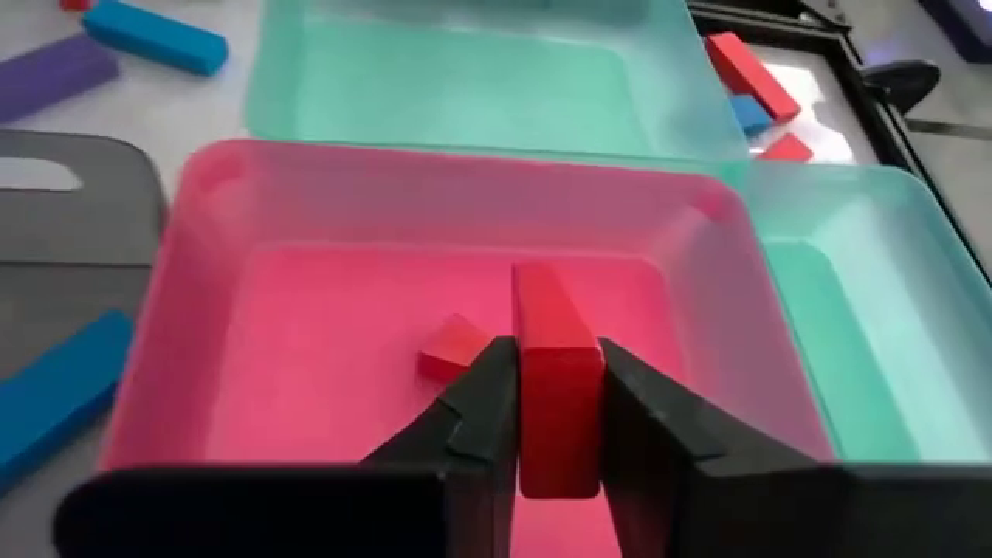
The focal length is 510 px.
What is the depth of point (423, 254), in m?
0.280
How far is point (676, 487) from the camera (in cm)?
6.0
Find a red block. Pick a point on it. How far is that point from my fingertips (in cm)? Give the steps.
Where the fingertips would meet: at (545, 364), depth ≈ 10.9 cm
Red block: at (560, 406), depth ≈ 8.6 cm
Ahead = object depth - fingertip depth = 8.6 - 10.9 = -2.3 cm
Right of the fingertips ≈ 0.0 cm
Down from the fingertips ≈ 0.3 cm
Distance = √(ahead² + right² + down²) = √((-2.3)² + 0.0² + 0.3²) = 2.3 cm
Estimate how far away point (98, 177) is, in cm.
19.5
